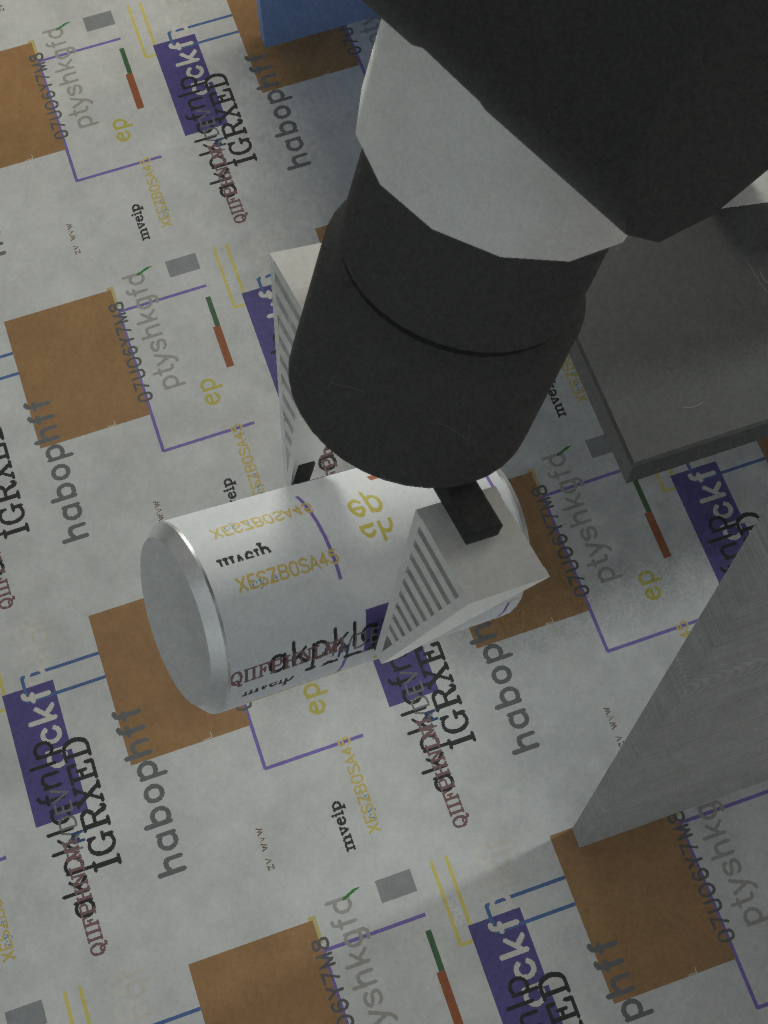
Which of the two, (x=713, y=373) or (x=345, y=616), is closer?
(x=345, y=616)

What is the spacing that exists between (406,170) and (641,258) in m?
0.69

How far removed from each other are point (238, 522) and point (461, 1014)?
1075 millimetres

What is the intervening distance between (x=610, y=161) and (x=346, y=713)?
4.280 feet

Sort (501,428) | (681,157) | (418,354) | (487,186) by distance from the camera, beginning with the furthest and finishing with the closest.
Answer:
(501,428) → (418,354) → (487,186) → (681,157)

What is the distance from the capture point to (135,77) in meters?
1.86

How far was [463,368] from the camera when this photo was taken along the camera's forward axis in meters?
0.38

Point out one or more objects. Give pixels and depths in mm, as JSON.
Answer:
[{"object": "can", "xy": [284, 584], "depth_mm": 476}]

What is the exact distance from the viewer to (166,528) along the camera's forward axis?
48.5 cm

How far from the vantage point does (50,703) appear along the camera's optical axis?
1558 mm

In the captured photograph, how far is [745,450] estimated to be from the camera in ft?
5.45

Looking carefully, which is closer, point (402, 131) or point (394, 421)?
point (402, 131)

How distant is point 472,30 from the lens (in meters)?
0.29

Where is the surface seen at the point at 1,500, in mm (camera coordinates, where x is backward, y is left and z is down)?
(-1645, 419, -13)

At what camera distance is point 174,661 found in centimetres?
50.6

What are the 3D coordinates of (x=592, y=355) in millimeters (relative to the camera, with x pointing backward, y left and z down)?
(-972, -135, -101)

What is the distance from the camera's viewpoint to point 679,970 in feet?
4.77

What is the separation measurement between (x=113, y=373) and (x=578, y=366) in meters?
0.84
